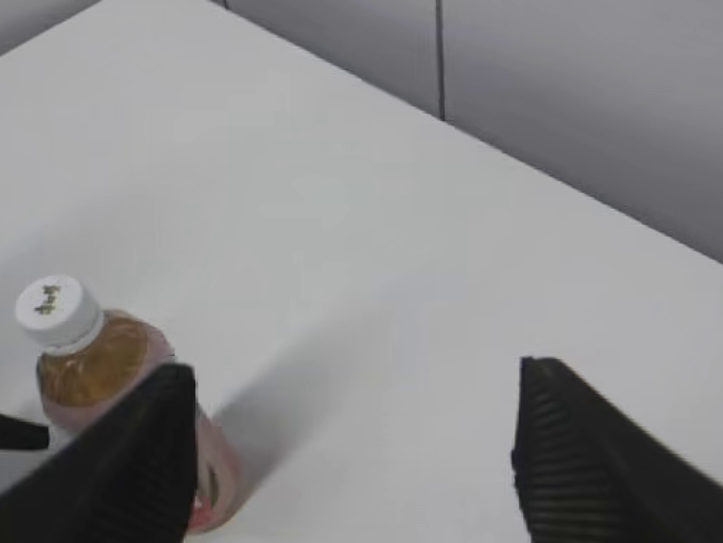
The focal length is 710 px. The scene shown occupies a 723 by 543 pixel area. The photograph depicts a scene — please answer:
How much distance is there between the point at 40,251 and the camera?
0.622 metres

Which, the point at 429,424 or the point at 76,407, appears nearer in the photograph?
the point at 76,407

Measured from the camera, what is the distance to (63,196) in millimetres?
666

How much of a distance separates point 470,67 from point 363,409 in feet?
1.256

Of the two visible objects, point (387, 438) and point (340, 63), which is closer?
point (387, 438)

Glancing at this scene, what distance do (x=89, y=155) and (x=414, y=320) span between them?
37.5 centimetres

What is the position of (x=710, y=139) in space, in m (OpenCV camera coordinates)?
(0.275, -0.104, 0.565)

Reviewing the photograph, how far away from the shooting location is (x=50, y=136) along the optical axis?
2.373 feet

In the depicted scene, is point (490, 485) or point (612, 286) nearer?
point (490, 485)

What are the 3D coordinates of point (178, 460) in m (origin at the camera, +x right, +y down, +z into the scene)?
(-0.028, 0.029, 0.109)

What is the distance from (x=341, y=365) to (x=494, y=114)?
343 millimetres

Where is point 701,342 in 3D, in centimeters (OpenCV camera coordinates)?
(23.7, 4.9, 50.1)

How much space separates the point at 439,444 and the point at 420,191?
234 millimetres

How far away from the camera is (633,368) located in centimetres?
49.5

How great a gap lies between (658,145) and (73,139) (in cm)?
55.0

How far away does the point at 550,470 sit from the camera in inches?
4.05

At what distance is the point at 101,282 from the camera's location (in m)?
0.593

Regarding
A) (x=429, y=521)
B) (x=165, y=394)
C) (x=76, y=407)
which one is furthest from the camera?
(x=429, y=521)

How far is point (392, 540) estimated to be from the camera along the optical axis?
1.444 feet

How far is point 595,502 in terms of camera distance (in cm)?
8.8

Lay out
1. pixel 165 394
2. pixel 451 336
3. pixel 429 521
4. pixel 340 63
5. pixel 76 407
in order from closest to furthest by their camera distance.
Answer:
1. pixel 165 394
2. pixel 76 407
3. pixel 429 521
4. pixel 451 336
5. pixel 340 63

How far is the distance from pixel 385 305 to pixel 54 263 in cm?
28.8

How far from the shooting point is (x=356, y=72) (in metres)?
0.865
